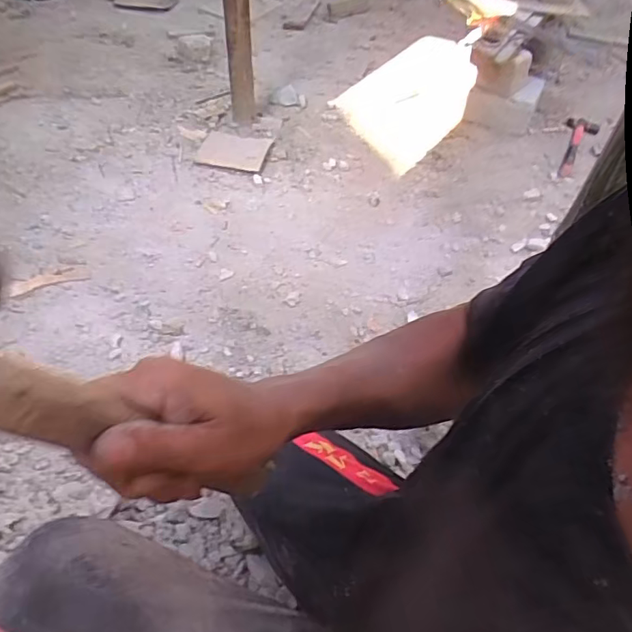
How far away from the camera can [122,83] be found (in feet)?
5.113

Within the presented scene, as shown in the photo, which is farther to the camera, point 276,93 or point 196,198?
point 276,93

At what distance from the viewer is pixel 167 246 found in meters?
1.198

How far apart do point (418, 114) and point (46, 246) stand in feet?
3.462

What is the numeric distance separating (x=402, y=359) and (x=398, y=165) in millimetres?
1090

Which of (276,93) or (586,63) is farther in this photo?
(586,63)

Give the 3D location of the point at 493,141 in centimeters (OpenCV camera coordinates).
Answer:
(50.3, -49.3, 153.0)

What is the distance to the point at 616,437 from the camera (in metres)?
0.197

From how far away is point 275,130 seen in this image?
1.490 meters

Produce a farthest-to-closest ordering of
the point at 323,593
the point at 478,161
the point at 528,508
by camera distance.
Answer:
1. the point at 478,161
2. the point at 323,593
3. the point at 528,508

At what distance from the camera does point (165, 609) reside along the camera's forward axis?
36.8 cm

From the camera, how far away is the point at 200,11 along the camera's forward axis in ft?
6.587

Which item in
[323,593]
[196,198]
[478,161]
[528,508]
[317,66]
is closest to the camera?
[528,508]

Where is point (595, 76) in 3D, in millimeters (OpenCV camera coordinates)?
(904, -776, 1749)

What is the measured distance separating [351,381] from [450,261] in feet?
2.900

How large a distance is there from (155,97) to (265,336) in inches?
34.80

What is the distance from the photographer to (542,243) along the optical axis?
4.089 ft

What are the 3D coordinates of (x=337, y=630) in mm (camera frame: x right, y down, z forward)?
(19, 271, 467)

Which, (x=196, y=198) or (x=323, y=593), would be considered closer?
(x=323, y=593)

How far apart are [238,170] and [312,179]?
0.189 meters

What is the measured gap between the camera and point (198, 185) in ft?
4.359

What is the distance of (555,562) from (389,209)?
1178mm

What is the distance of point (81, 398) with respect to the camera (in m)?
0.243
